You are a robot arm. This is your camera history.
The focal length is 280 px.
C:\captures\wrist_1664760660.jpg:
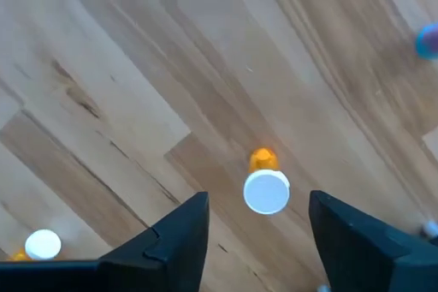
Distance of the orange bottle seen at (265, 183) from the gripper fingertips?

roughly 4.8 cm

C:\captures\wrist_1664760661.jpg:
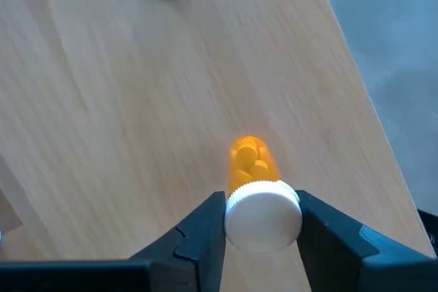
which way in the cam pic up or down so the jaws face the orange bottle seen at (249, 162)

up

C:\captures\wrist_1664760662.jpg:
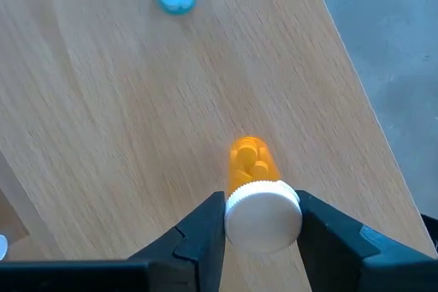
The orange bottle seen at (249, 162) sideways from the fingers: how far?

0.5 cm to the left

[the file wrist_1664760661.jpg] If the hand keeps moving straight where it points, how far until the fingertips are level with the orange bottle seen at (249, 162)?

roughly 1.3 cm

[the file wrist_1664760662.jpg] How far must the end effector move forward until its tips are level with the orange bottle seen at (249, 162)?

roughly 2.7 cm

